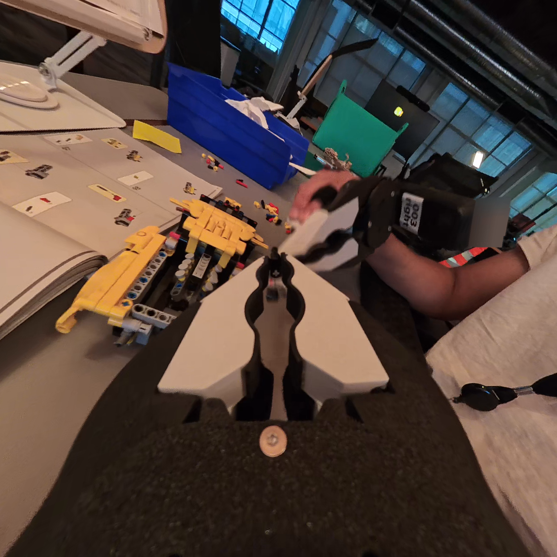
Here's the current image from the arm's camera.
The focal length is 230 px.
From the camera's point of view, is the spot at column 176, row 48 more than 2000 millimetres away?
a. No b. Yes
a
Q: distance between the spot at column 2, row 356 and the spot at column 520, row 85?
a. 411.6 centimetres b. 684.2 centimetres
b
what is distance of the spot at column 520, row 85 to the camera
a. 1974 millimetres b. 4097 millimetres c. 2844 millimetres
b
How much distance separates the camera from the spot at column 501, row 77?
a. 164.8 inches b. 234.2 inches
a
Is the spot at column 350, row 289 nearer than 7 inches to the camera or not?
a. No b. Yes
a
